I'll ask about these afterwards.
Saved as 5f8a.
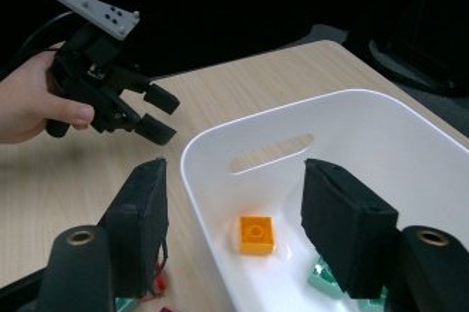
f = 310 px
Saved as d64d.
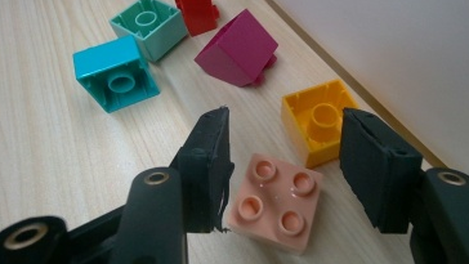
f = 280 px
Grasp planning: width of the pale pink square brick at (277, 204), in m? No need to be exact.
0.03 meters

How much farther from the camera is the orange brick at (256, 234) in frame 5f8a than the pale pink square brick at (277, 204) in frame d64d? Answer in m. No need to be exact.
0.19 meters

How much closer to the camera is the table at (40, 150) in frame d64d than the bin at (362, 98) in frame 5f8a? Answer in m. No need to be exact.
0.10 meters

